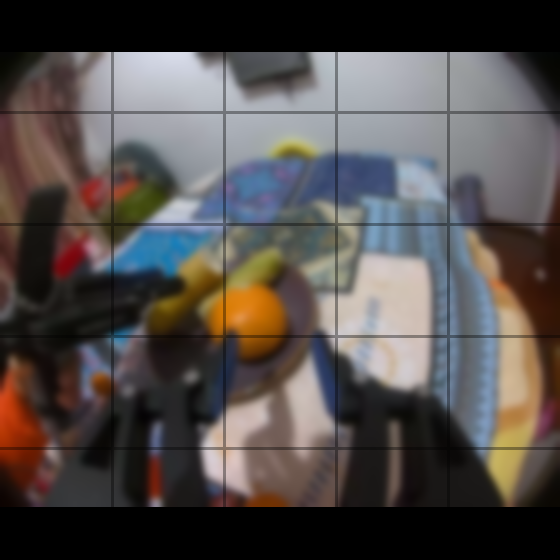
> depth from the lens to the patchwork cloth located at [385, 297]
It's about 20.3 centimeters away.
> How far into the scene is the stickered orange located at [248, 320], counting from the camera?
About 16.6 centimeters.
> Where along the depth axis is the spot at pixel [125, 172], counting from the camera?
112.6 centimeters, roughly.
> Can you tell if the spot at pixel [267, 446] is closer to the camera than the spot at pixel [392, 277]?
yes
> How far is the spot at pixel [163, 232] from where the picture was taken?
Somewhere near 44.0 centimeters.
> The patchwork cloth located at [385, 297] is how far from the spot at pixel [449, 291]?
Around 7.8 centimeters.
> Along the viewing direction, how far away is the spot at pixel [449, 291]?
Somewhere near 17.5 centimeters.
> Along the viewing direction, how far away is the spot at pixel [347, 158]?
Roughly 42.1 centimeters.
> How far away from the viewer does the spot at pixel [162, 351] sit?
The camera is 21.0 centimeters from the spot at pixel [162, 351].
